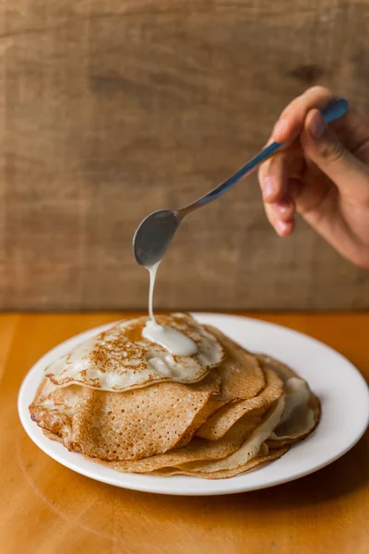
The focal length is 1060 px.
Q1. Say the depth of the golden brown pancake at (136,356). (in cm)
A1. approximately 62.9 cm

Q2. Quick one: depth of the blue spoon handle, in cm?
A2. approximately 68.9 cm

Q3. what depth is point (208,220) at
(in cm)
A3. approximately 84.9 cm

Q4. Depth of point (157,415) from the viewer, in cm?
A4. approximately 60.3 cm

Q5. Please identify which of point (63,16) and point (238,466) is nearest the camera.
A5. point (238,466)

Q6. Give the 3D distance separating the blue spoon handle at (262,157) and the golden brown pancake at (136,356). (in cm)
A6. approximately 16.0 cm

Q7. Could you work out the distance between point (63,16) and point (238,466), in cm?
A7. approximately 37.8 cm

